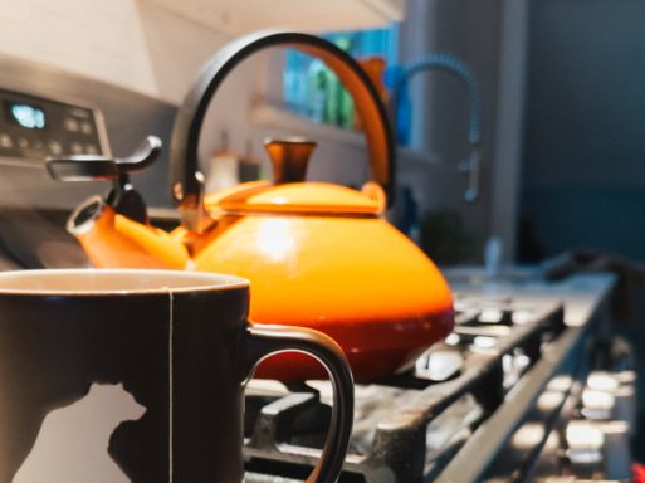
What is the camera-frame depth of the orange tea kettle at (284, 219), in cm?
59.7
